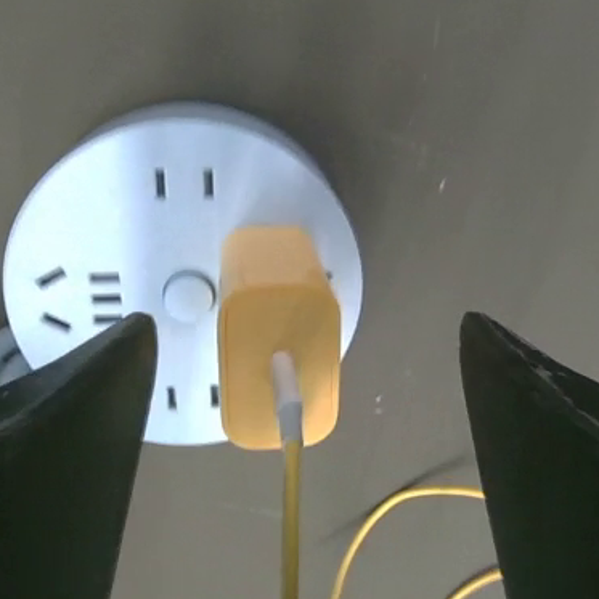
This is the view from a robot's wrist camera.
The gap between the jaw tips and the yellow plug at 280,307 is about 0.013 meters.
